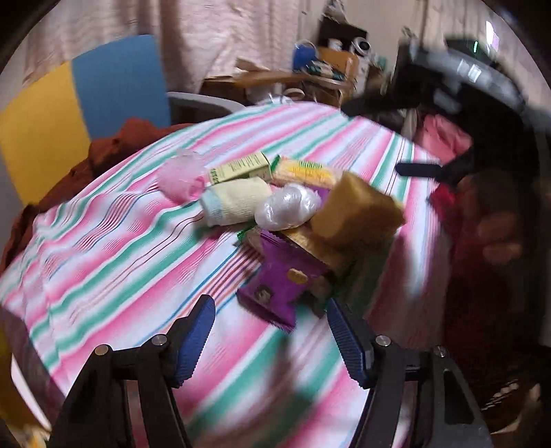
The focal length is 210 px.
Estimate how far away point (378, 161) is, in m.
0.32
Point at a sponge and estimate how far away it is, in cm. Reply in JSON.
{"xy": [354, 213], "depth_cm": 13.9}
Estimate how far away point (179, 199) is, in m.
0.23
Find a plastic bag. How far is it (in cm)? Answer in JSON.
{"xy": [293, 204], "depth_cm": 16.5}
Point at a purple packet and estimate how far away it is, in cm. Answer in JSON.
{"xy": [288, 270], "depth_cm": 14.4}
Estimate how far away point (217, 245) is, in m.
0.19
